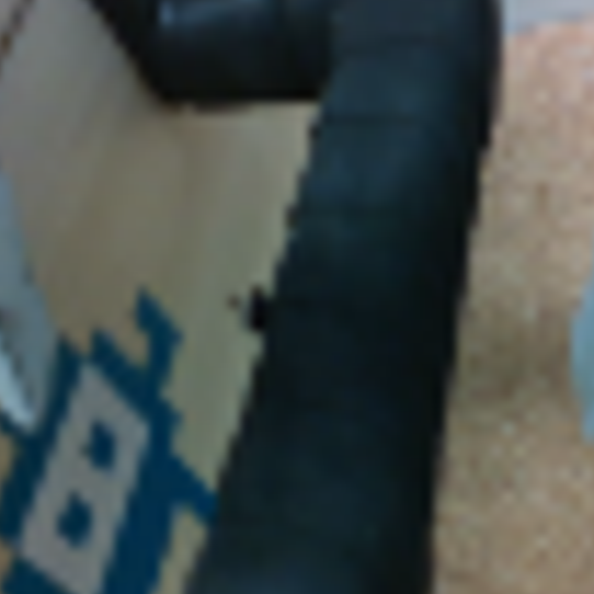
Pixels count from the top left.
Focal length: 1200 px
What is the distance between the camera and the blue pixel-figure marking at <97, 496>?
approx. 0.223 metres

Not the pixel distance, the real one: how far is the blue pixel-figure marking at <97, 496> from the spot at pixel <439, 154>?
approx. 0.092 metres

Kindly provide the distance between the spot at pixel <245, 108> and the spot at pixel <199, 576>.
approx. 0.121 metres

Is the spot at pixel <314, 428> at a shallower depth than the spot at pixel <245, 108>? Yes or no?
yes

